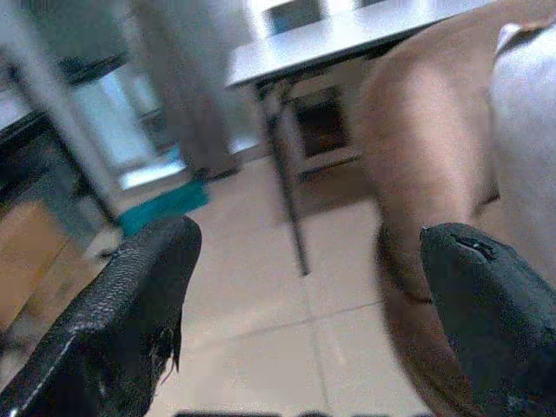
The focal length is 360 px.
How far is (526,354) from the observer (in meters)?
0.062

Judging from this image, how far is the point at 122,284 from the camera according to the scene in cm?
6.5

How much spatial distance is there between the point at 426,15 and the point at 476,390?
1.071 m

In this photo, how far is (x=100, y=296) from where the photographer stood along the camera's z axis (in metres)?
0.061

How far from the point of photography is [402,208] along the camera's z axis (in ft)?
1.762

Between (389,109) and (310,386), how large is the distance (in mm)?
719

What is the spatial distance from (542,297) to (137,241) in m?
0.077

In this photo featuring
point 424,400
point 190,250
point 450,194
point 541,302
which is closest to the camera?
point 541,302

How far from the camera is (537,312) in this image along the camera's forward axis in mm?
61

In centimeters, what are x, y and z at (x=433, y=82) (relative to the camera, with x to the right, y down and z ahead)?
(28.1, -23.6, 65.7)

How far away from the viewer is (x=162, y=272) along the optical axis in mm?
75

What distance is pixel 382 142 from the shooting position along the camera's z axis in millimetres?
583

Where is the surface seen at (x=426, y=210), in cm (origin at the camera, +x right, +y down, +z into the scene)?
(21.2, 0.3, 52.3)

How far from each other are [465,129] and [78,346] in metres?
0.710

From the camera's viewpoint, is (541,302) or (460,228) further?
(460,228)

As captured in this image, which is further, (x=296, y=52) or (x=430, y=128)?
(x=296, y=52)

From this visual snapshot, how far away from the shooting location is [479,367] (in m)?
0.075

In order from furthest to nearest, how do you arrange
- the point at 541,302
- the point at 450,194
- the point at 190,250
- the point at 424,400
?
the point at 424,400, the point at 450,194, the point at 190,250, the point at 541,302

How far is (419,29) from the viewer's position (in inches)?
33.46

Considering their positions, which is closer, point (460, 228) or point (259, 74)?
point (460, 228)

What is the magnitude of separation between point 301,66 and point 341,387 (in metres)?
0.811

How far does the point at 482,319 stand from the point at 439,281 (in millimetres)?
17

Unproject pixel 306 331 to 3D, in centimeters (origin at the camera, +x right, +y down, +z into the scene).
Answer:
(7.2, 36.6, 105.7)
